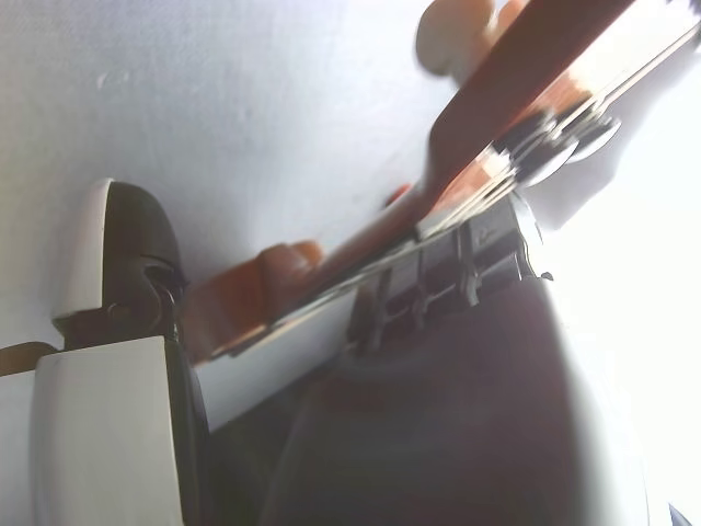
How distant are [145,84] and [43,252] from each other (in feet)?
0.284

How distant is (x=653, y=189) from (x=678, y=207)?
0.027m

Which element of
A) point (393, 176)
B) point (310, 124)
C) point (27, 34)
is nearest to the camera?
point (27, 34)

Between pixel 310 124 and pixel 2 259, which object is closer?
pixel 2 259

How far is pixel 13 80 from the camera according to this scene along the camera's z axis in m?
0.107

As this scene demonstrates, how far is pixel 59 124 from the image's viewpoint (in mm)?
124

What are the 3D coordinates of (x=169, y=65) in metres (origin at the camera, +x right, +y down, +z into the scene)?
(-0.077, -0.081, 0.134)

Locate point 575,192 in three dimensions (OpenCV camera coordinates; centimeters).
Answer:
(19.3, -8.4, 34.7)

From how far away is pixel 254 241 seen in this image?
0.251m

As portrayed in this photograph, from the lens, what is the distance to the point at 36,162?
0.128 m

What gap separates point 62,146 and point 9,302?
0.281 ft

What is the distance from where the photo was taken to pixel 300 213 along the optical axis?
0.857 ft

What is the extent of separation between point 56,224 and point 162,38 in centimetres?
8.8

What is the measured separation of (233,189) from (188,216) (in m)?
0.028

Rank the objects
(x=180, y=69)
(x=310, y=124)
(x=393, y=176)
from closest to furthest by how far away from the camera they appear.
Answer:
(x=180, y=69) < (x=310, y=124) < (x=393, y=176)

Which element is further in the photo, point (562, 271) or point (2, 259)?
point (562, 271)

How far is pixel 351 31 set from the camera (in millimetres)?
177

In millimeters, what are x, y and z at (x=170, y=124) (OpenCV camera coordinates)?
(-86, -65, 151)

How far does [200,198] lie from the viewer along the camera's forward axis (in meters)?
0.191

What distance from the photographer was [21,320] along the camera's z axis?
6.75 inches

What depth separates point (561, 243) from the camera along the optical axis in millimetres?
377

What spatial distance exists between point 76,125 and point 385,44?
15.2cm

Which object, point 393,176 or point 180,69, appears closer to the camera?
point 180,69
